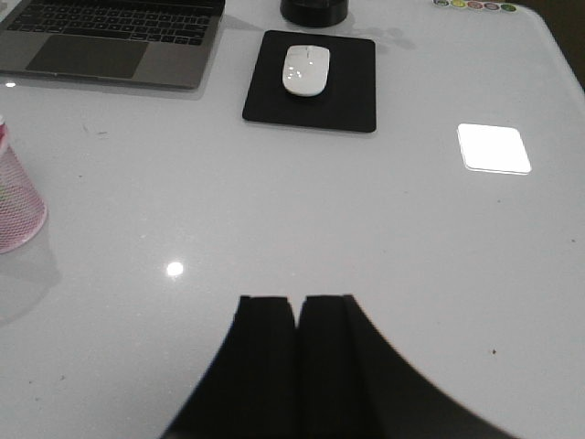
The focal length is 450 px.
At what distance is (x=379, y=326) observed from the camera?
1.266 ft

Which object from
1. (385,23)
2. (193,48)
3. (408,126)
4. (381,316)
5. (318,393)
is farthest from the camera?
(385,23)

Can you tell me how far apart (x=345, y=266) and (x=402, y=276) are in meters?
0.05

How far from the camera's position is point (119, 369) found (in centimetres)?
35.5

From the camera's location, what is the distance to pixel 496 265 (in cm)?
42.9

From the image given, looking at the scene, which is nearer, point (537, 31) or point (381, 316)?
point (381, 316)

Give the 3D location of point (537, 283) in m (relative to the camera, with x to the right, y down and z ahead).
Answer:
(0.228, 0.068, 0.418)

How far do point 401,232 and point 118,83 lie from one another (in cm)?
39.8

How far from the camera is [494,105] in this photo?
58.2 cm

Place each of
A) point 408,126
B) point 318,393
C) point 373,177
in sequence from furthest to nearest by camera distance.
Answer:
1. point 408,126
2. point 373,177
3. point 318,393

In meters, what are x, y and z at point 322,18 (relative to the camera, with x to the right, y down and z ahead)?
(0.048, -0.284, 0.677)

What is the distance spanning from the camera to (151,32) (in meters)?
0.64

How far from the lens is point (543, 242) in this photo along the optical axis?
1.469ft

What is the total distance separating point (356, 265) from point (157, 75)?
35.9 centimetres

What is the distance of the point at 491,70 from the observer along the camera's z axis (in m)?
0.63

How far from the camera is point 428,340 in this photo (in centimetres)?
37.9

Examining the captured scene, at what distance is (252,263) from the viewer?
16.49 inches

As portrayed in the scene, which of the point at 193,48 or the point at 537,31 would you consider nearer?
the point at 193,48

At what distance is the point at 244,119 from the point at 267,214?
149mm

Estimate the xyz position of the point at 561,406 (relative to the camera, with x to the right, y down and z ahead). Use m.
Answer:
(0.210, 0.152, 0.350)

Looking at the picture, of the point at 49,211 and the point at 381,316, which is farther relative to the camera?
the point at 49,211

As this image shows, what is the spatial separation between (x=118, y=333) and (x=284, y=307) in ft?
1.00

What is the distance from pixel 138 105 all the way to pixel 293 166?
0.21 metres
